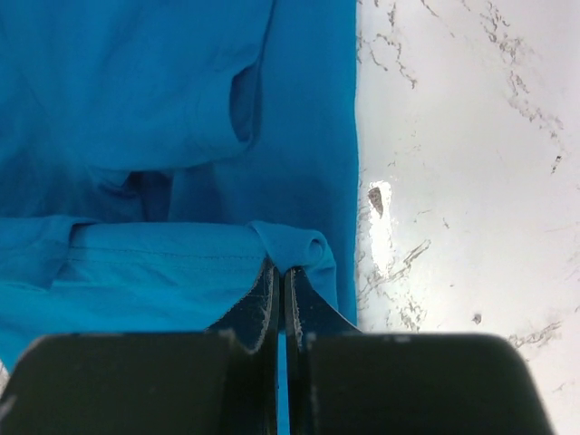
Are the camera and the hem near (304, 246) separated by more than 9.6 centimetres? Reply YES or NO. YES
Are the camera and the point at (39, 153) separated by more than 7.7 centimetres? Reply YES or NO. YES
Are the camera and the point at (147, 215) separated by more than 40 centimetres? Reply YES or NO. NO
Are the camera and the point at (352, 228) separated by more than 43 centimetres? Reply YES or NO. NO
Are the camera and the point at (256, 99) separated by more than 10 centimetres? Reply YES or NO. YES
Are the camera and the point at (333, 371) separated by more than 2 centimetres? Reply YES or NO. YES
